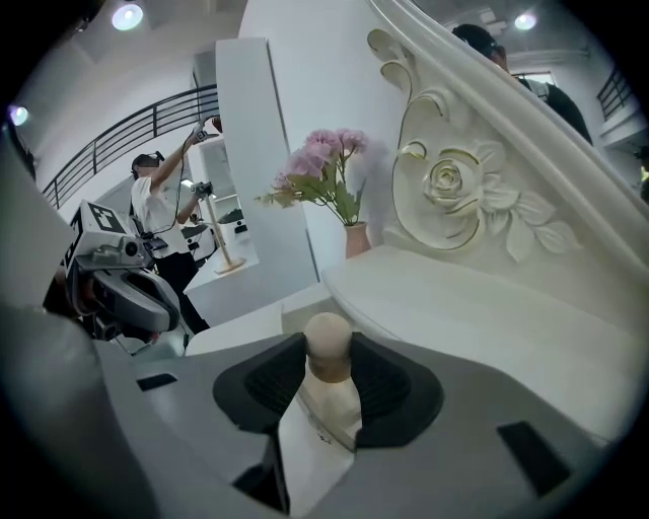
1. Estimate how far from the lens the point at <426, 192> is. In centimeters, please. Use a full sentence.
The point at <426, 192> has a depth from the camera of 14.3 cm.
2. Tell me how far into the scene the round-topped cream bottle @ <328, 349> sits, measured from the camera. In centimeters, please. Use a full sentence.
In this image, the depth of the round-topped cream bottle @ <328, 349> is roughly 9.4 cm.
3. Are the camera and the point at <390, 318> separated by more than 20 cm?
No
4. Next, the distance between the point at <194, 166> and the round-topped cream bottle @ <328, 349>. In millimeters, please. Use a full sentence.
As the crow flies, the point at <194, 166> to the round-topped cream bottle @ <328, 349> is 2947 mm.
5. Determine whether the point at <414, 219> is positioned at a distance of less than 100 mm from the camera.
No
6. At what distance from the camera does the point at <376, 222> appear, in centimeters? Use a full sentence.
The point at <376, 222> lies at roughly 29.4 cm from the camera.
